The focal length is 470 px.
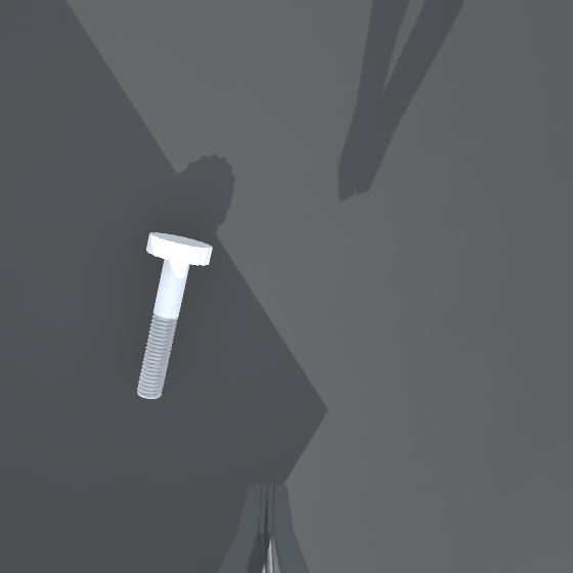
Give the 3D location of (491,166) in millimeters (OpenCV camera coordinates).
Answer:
(116, -68, 265)

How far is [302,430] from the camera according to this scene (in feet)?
0.891

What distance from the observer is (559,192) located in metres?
0.281

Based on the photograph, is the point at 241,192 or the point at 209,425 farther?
the point at 209,425

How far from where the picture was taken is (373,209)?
252 millimetres

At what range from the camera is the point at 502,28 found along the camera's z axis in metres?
0.248

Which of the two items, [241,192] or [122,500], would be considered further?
[122,500]

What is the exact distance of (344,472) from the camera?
0.286 m

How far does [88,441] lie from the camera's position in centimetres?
24.0

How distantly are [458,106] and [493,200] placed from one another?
5.7cm

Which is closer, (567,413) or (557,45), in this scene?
(557,45)

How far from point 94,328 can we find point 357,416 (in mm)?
156

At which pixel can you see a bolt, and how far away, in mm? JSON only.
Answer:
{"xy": [167, 304], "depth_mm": 214}

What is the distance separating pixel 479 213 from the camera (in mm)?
270

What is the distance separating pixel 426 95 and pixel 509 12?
6.2 centimetres

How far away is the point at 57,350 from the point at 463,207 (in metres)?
0.227

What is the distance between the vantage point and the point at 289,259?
24.6 centimetres

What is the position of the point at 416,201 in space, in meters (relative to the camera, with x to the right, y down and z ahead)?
(0.072, -0.047, 0.257)
